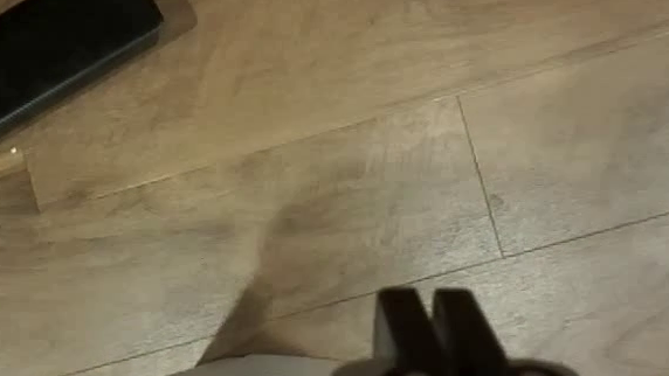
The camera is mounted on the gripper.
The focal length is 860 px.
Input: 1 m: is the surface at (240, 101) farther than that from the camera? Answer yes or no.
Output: No
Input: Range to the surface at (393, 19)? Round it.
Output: Close to 80 cm.
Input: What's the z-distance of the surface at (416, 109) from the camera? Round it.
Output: 79 cm or so.
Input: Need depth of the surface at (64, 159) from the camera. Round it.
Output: Somewhere near 80 cm.
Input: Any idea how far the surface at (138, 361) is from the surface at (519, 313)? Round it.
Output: Just about 35 cm.
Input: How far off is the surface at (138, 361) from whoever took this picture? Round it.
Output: Roughly 78 cm.
